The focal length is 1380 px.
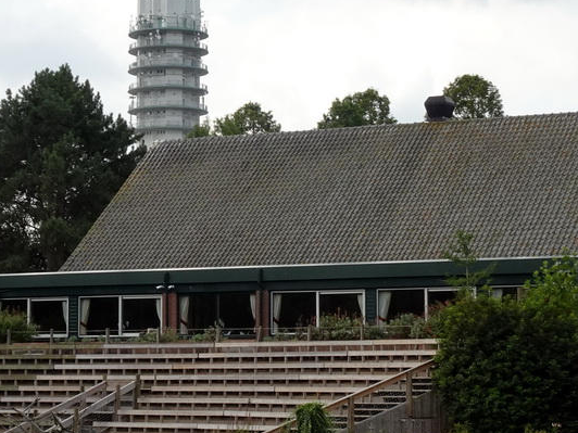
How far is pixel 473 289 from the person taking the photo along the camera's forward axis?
1141 inches

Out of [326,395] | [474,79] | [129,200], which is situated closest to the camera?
[326,395]

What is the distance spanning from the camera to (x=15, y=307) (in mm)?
37876

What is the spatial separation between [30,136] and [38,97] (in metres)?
1.90

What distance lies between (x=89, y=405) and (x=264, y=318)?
798 cm

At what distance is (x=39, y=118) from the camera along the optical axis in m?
59.7

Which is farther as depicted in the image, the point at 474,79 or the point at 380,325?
the point at 474,79

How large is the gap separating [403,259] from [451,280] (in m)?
4.97

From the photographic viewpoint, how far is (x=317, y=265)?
112 ft

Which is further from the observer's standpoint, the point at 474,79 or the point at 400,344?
the point at 474,79

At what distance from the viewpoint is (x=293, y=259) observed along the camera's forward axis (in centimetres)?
3583

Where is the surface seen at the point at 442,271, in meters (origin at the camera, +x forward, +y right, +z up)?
(32.03, 3.57, -1.28)

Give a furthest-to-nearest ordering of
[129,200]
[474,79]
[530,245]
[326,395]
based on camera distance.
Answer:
1. [474,79]
2. [129,200]
3. [530,245]
4. [326,395]

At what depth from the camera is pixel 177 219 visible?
130 feet

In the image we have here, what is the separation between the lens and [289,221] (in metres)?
37.7

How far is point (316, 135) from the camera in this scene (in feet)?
136

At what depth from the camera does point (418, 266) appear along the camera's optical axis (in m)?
32.4

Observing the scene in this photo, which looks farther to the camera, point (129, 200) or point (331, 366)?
point (129, 200)

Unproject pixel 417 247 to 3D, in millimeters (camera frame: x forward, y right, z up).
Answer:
(34612, 3231, -790)

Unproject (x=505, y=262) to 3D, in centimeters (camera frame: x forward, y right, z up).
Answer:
(3122, 491, -103)

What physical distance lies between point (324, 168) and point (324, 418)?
21448 millimetres

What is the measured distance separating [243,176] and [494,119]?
24.7 feet

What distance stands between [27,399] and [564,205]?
45.8 ft
